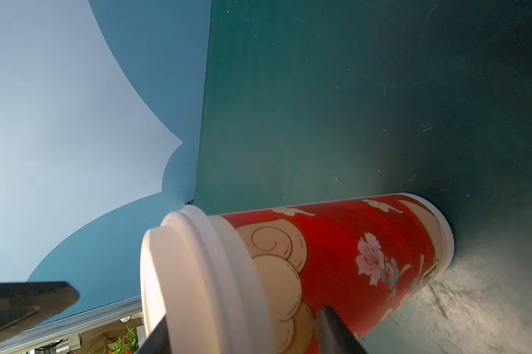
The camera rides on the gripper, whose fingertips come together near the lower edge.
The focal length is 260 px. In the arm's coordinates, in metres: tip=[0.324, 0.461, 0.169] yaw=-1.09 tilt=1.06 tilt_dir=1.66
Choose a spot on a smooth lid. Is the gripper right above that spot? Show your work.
Smooth lid: at (206, 302)
Going straight down, the gripper lands at: (438, 252)
Gap right in the picture ≈ 0.008 m, after correcting for the viewing angle (in raw pixels, the point is left of the landing spot)
Gap up in the picture ≈ 0.020 m, after correcting for the viewing angle (in raw pixels, the point is below the landing spot)
Picture right, in the arm's axes = (cos(yaw), sin(yaw)) = (cos(-1.09), sin(-1.09)) = (0.462, -0.887)
Picture up, in the arm's axes = (-sin(yaw), cos(yaw)) = (0.887, 0.462)
Move = gap right · picture right + gap up · picture up = 0.008 · (0.462, -0.887) + 0.020 · (0.887, 0.462) = (0.021, 0.002) m
New position = tip + move = (0.324, 0.461) + (0.021, 0.002) = (0.345, 0.463) m
Distance to move = √(0.021² + 0.002²) = 0.021 m
Lined up (within 0.02 m)? 0.021 ≥ 0.02, so no
